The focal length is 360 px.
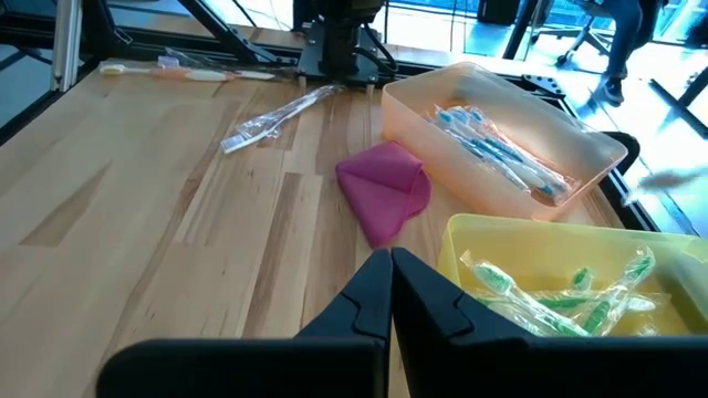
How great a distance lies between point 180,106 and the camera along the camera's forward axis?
1.582 feet

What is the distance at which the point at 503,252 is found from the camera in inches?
12.81

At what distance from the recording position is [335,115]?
51.4 centimetres

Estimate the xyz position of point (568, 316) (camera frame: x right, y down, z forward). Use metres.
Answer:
(0.174, 0.099, 0.298)

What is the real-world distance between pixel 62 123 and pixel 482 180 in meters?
0.50

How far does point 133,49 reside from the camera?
1.786 ft

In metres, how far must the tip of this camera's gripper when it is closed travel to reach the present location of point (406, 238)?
0.27

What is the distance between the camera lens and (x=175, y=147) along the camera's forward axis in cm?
42.5

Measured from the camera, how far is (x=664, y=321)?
327 mm

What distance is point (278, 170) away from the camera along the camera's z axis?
0.42m

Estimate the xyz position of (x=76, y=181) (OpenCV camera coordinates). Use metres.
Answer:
(-0.297, -0.018, 0.369)

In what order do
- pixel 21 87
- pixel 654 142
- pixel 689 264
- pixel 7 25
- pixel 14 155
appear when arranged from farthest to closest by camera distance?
1. pixel 654 142
2. pixel 7 25
3. pixel 21 87
4. pixel 14 155
5. pixel 689 264

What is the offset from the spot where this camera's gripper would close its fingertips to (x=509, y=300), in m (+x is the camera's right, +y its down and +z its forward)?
(0.108, 0.062, 0.174)

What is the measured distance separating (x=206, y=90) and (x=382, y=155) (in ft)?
0.95

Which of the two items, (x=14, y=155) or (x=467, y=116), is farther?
(x=467, y=116)

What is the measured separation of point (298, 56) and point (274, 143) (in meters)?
0.23

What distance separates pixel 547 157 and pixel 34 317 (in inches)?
22.44

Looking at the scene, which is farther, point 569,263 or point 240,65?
point 240,65

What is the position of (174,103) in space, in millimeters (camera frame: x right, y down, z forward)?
(-256, -131, 486)

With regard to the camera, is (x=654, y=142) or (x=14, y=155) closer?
(x=14, y=155)

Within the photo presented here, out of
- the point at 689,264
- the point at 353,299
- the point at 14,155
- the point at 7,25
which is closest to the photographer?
the point at 353,299

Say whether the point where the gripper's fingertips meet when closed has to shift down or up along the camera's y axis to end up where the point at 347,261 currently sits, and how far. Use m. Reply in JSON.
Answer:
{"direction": "down", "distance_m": 0.041}

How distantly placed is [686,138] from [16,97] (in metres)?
3.41

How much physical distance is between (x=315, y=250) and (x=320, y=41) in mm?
417

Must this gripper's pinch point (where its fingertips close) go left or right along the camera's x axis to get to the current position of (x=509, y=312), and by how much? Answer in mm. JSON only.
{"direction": "right", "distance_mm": 106}

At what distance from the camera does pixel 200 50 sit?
0.58 m

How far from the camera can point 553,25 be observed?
3.46 meters
